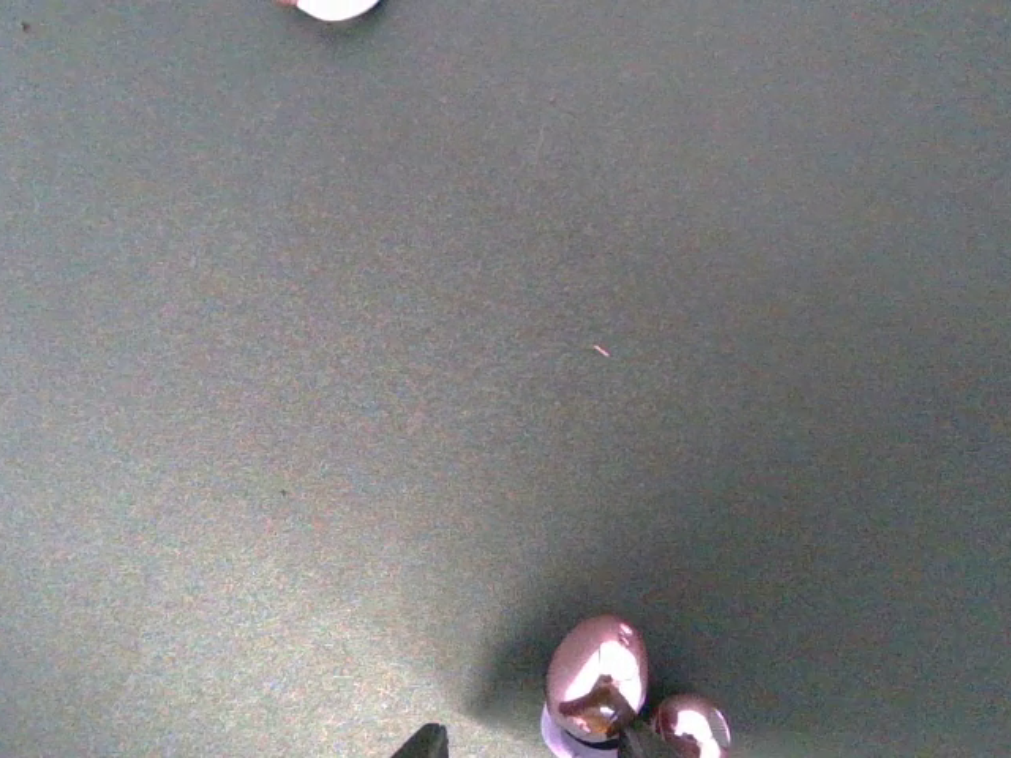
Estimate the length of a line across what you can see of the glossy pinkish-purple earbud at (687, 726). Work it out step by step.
Physical span ≈ 1.2 cm
Edges: (654, 726), (727, 726)
Span in pixels = 727 − 654 = 73 px
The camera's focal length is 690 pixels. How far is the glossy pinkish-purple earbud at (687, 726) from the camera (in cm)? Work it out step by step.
Depth = focal length × physical span ÷ span in pixels = 690 × 1.2 ÷ 73 = 11.3 cm
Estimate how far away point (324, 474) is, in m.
0.128
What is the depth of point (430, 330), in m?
0.127
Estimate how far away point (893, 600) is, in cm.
11.1
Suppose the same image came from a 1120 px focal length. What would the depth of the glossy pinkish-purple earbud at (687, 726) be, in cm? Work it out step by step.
Depth = focal length × physical span ÷ span in pixels = 1120 × 1.2 ÷ 73 = 18.4 cm
